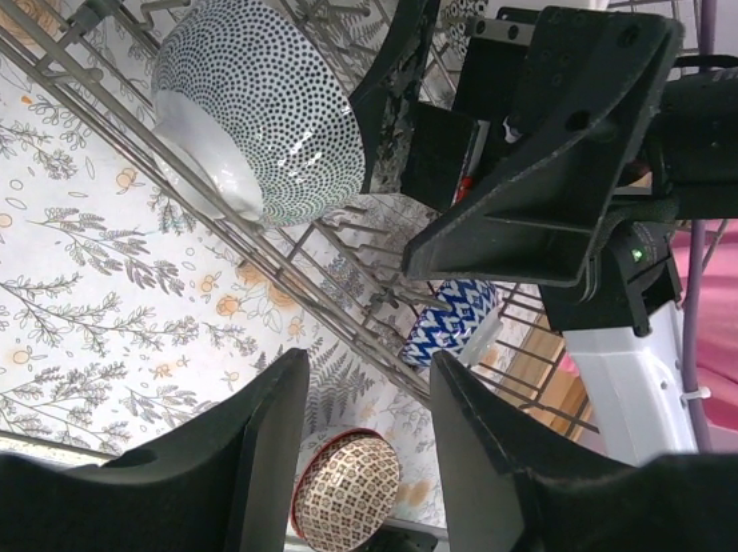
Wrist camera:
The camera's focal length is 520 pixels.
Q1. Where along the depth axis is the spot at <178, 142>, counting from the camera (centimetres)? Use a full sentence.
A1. Relative to the camera, the spot at <178, 142> sits at a depth of 22.2 cm.

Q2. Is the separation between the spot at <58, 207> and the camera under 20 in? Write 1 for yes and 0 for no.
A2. 1

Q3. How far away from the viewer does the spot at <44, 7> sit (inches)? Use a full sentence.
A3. The depth of the spot at <44, 7> is 11.7 in.

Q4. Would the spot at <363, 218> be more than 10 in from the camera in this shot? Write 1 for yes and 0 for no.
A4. 1

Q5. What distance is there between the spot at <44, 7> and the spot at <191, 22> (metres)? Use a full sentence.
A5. The distance separating the spot at <44, 7> and the spot at <191, 22> is roughly 0.133 m.

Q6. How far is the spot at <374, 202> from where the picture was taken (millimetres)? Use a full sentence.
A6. Looking through the camera, the spot at <374, 202> is about 500 mm away.

